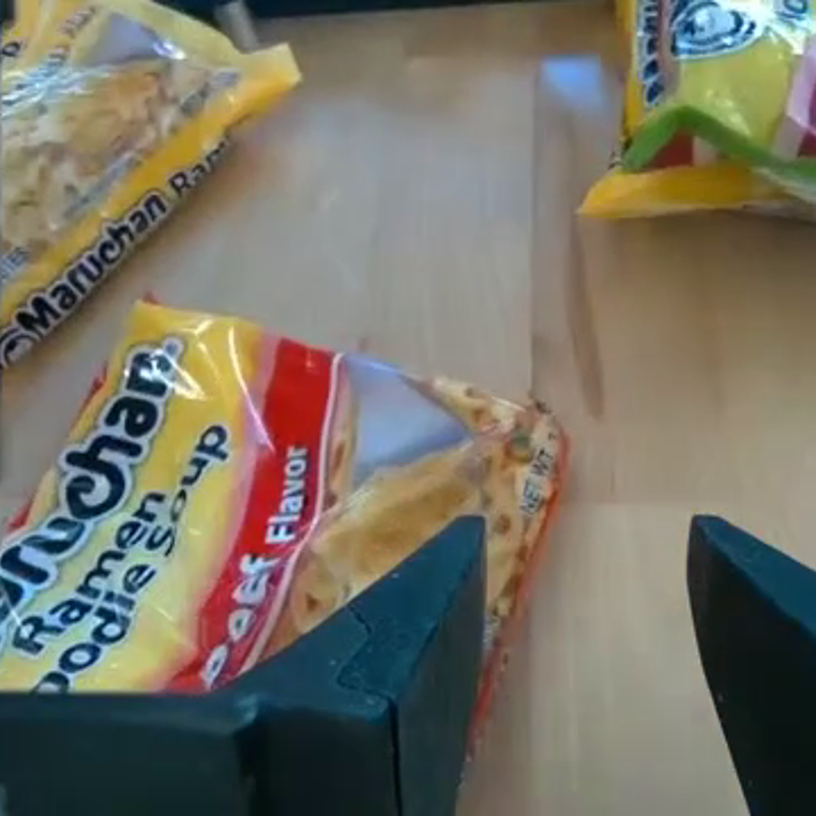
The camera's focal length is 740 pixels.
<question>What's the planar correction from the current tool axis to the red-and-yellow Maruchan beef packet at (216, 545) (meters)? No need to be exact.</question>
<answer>Left 0.07 m and down 0.02 m.</answer>
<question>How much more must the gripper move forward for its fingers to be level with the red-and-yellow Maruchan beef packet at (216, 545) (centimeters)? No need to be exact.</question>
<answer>4 cm.</answer>
